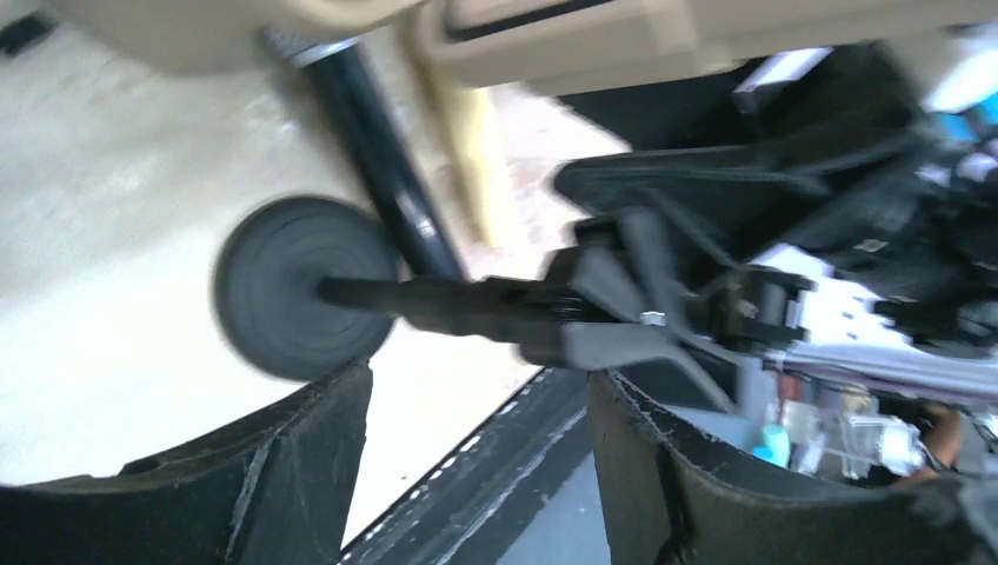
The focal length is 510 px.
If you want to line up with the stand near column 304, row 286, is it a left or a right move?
left
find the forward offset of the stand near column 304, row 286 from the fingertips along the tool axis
about 10.9 cm
